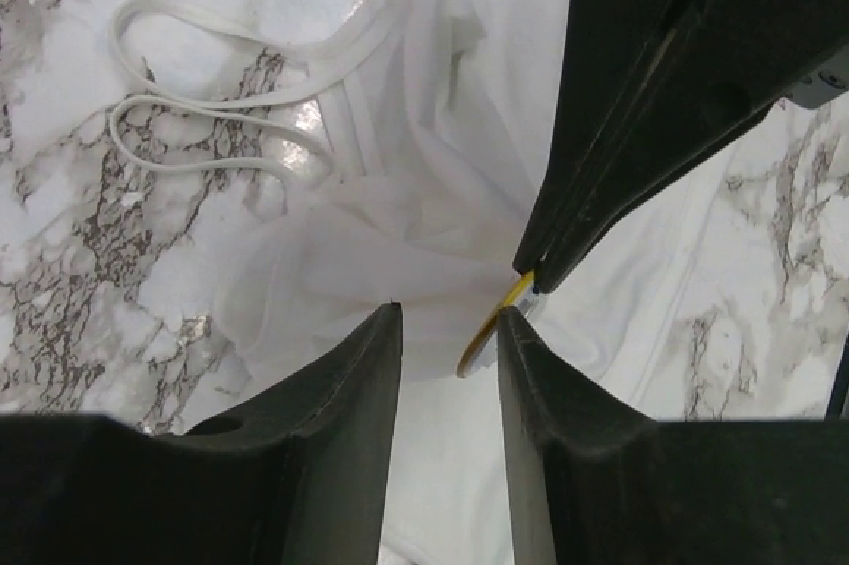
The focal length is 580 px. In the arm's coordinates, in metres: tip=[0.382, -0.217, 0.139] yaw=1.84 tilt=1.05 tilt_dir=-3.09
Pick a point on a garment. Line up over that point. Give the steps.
Garment: at (434, 85)
Going straight down, the gripper lands at: (370, 322)
Gap right in the picture ≈ 0.026 m
Gap up in the picture ≈ 0.110 m
Picture right, in the arm's axes = (cos(yaw), sin(yaw)) = (cos(1.84), sin(1.84)) = (-0.266, 0.964)
Picture up, in the arm's axes = (-sin(yaw), cos(yaw)) = (-0.964, -0.266)
Move = gap right · picture right + gap up · picture up = 0.026 · (-0.266, 0.964) + 0.110 · (-0.964, -0.266) = (-0.113, -0.004) m
Goal = tip + move = (0.382, -0.217) + (-0.113, -0.004) = (0.269, -0.221) m
Distance to move = √((-0.113)² + (-0.004)²) = 0.113 m
Lined up already (within 0.02 m)? 0.113 ≥ 0.02, so no
